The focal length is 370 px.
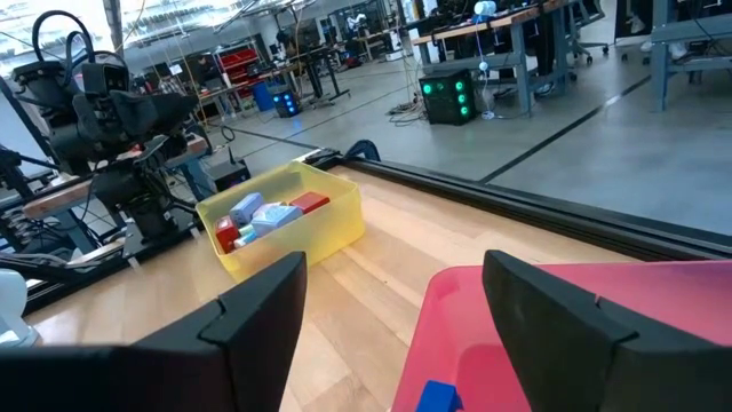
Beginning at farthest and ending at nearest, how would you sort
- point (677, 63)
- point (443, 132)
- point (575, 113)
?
point (443, 132)
point (575, 113)
point (677, 63)

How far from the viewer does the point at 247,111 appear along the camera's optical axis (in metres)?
5.254

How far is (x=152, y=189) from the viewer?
0.633 meters

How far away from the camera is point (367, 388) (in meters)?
0.278

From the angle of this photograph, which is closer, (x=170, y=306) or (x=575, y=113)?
(x=170, y=306)

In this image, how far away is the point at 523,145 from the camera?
2672 mm

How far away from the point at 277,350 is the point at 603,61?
4932 millimetres

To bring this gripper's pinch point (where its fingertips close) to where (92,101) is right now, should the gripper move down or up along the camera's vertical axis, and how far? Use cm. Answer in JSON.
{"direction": "up", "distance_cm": 14.5}

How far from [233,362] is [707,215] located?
6.744 feet

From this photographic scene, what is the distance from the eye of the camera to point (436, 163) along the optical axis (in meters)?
2.868

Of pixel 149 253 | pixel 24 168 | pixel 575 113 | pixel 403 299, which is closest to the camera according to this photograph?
pixel 403 299

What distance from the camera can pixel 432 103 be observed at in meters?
3.630

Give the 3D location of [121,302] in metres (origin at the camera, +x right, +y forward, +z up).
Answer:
(-0.341, 0.519, -0.139)

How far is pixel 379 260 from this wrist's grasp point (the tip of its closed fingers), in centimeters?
32.1

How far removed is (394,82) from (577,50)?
7.550ft

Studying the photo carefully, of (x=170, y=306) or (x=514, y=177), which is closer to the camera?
(x=170, y=306)

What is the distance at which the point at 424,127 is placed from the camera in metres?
3.766

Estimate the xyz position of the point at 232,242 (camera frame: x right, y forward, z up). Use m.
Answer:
(-0.187, 0.527, -0.054)

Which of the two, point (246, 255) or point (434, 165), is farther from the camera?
point (434, 165)

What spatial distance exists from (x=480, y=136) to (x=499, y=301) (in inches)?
125.22

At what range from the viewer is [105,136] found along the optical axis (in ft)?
1.501

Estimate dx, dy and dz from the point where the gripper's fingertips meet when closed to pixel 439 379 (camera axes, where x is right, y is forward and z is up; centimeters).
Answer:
(3.9, 13.6, -9.7)

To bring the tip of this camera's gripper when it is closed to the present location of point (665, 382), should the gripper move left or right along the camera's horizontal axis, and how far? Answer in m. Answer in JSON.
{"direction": "right", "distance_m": 0.030}

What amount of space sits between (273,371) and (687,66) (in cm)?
331.6

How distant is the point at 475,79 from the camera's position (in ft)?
11.585

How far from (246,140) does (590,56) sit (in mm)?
4135

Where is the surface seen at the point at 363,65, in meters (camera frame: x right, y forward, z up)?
(-0.017, 5.455, 2.020)
